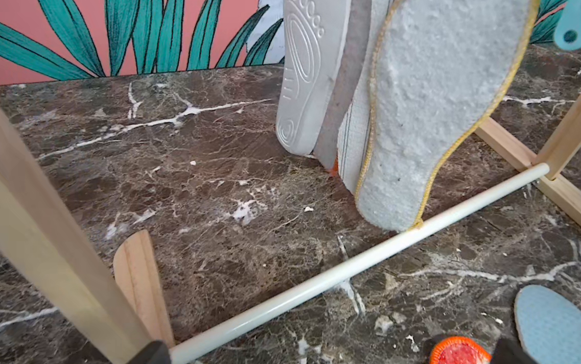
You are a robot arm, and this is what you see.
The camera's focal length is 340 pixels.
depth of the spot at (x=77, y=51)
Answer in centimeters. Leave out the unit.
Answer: 48.2
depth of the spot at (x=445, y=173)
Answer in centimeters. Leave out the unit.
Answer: 38.4
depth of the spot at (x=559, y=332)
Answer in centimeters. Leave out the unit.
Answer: 27.1
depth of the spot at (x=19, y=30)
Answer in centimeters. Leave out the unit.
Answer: 45.2
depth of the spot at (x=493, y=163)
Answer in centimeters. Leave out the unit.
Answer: 39.6
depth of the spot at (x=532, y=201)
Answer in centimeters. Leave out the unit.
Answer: 36.0
